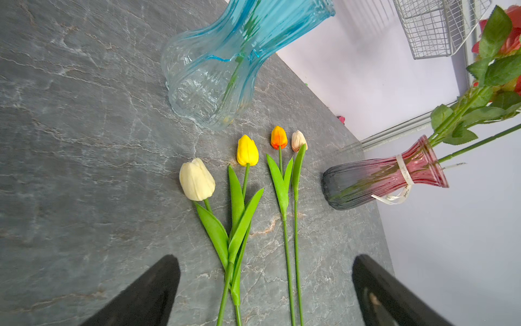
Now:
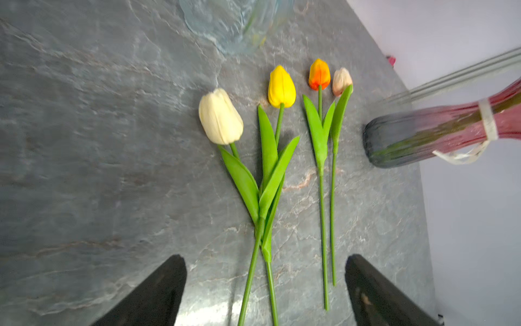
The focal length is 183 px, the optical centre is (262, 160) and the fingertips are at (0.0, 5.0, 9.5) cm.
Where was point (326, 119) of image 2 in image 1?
[286, 173]
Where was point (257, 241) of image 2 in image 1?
[226, 285]
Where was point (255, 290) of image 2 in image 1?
out of view
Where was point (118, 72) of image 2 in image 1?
[117, 150]
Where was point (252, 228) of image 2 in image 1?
[222, 273]
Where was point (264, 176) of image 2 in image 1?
[233, 224]
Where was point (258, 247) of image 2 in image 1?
[227, 291]
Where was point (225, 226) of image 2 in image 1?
[198, 273]
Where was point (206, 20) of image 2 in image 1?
[188, 107]
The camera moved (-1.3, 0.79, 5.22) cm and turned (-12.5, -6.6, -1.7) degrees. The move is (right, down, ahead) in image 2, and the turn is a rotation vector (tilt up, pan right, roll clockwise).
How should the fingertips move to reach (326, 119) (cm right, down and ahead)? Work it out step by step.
Same point in image 1: (286, 173)
Lens distortion: small
Corrected for the turn = (286, 173) rotated by (12.5, 6.6, 1.7) degrees = (308, 134)
Shift in x = 308 - 326 = -18 px
Pixels from centre = 308 - 262 = 46 px
Depth = (focal length * move right - pixels from centre * move ahead) / shift = (183 * (-1.3) - 46 * 5.22) / (-18) = (-237.9 - 240.12) / (-18) = -478.02 / (-18) = 26.6 cm
Right of the camera ≈ 9.3 cm
Down from the camera ≈ -5.6 cm
Offset = (right, down, depth) - fingertips = (9.3, -5.6, 26.6) - (0.0, 5.0, 9.5) = (9.3, -10.6, 17.1) cm
Between the fingers? no
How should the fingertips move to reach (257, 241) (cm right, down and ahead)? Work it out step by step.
Same point in image 1: (226, 285)
Lens distortion: small, but non-square pixels can throw off triangulation
Depth by eye ≈ 17.8 cm
Right of the camera ≈ -0.5 cm
Down from the camera ≈ 7.3 cm
Offset = (right, down, depth) - fingertips = (-0.5, 7.3, 17.8) - (0.0, 5.0, 9.5) = (-0.5, 2.3, 8.3) cm
Between the fingers? no
